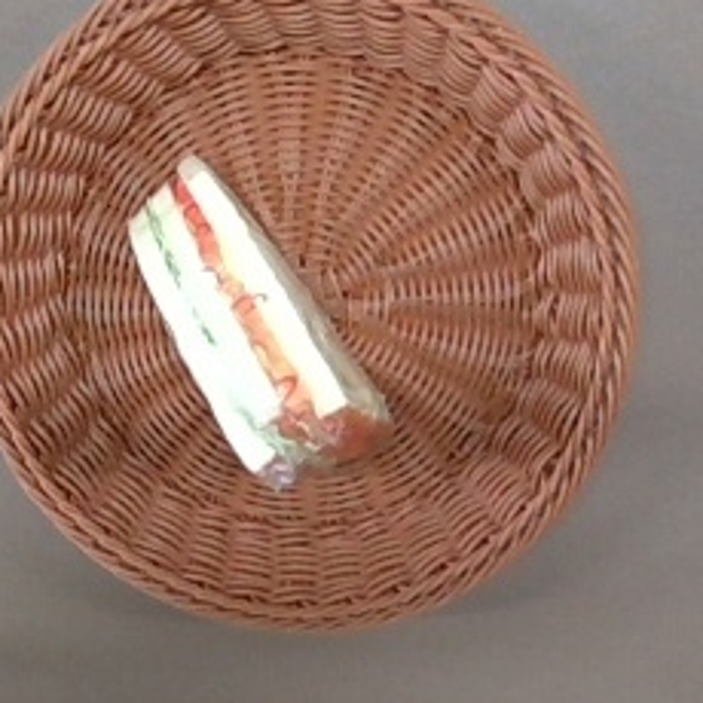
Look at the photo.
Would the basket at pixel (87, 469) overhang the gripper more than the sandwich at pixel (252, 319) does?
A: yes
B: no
A
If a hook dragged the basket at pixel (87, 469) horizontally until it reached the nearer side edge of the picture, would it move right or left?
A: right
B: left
B
